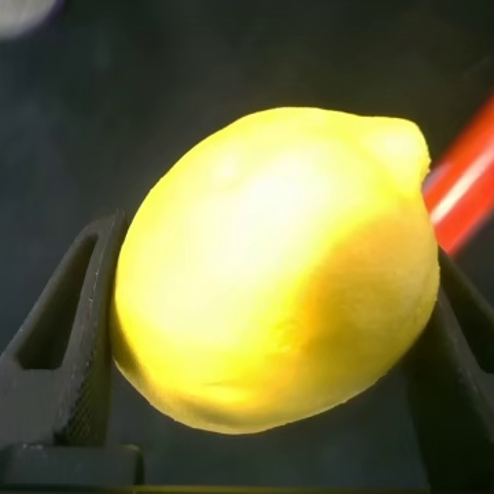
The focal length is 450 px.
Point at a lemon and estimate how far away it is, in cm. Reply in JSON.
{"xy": [276, 268], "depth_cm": 7.1}
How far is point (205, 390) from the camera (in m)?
0.080
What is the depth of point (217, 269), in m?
0.075
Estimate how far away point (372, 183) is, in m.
0.076
